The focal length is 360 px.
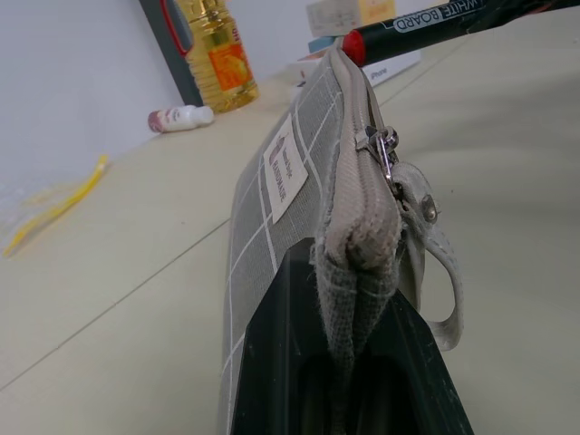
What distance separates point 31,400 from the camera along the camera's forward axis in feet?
0.602

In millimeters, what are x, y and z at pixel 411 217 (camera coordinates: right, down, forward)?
(31, 0, 89)

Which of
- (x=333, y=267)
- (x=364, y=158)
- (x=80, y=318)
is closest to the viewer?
(x=333, y=267)

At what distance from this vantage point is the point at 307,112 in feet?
0.530

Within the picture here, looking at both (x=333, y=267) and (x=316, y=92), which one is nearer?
(x=333, y=267)

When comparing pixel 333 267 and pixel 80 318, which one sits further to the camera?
pixel 80 318

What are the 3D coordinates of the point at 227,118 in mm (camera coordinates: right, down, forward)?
(-97, -160, 569)

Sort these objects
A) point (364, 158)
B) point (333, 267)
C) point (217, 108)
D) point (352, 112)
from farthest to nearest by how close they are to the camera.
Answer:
point (217, 108)
point (352, 112)
point (364, 158)
point (333, 267)

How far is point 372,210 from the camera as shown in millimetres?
62

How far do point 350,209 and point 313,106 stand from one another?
10.7cm

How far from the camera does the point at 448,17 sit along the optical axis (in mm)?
182

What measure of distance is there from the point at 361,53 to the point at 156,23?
56.0 centimetres

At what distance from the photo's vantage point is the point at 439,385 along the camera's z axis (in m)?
0.056

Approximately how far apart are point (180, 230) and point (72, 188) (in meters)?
0.289

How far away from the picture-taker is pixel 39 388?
190mm

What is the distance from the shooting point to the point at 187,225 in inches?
11.77

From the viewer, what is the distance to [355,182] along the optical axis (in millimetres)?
72

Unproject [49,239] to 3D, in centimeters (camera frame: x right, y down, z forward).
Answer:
(-24.9, 2.2, 37.2)

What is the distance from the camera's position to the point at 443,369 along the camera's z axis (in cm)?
6.0

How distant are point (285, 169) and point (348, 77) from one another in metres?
0.046

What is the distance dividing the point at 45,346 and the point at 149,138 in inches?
18.72

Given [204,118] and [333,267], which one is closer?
[333,267]

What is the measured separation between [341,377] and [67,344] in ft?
0.697
